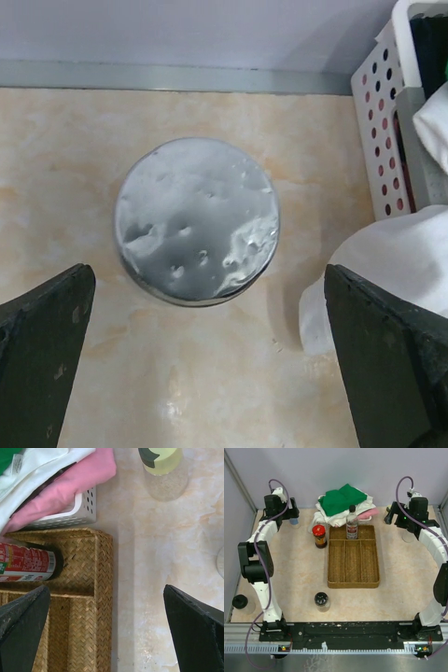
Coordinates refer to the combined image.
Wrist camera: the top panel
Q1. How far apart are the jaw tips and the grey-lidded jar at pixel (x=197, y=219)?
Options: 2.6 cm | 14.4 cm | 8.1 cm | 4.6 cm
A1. 2.6 cm

